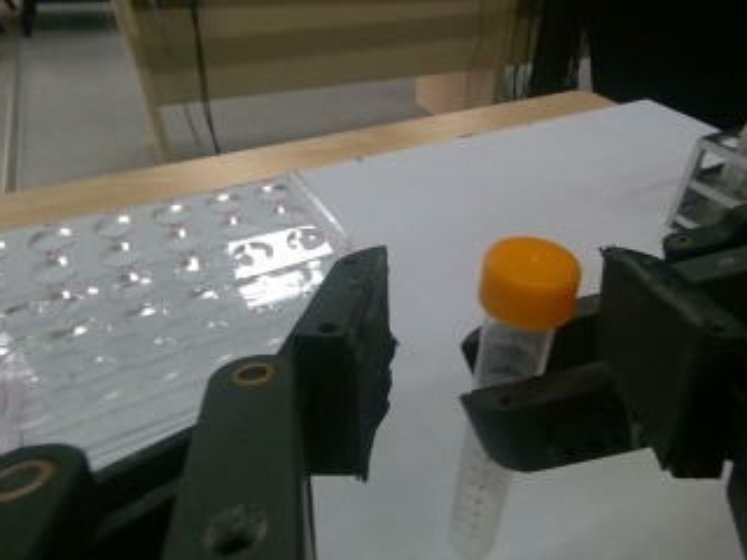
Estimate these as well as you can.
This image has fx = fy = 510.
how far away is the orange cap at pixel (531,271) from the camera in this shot 108 mm.
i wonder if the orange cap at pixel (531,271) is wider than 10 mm Yes.
